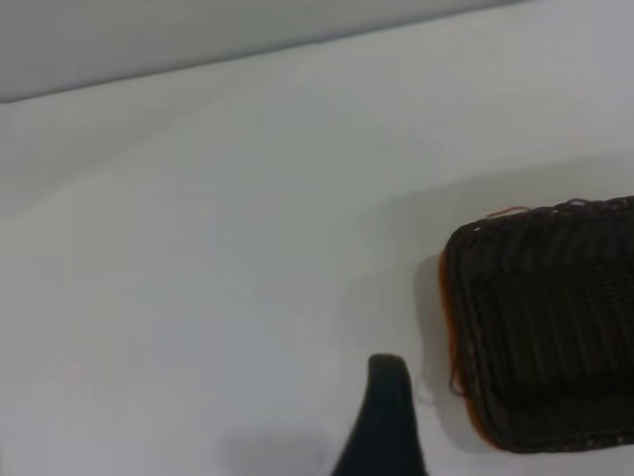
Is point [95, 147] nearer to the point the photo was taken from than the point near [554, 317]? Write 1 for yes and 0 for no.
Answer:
0
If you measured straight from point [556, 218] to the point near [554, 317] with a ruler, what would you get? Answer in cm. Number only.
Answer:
10.5
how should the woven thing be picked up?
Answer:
grip it gently by the rim, taking care not to snag the loose strands.
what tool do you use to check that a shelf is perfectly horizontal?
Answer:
a spirit level
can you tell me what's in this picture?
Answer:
a dark woven basket with an orange-brown side sits on a plain white surface, with a blurry black gripper finger poking in from the bottom.
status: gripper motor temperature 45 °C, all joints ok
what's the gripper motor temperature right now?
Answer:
45 °c
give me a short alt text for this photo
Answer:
dark woven basket on a white surface
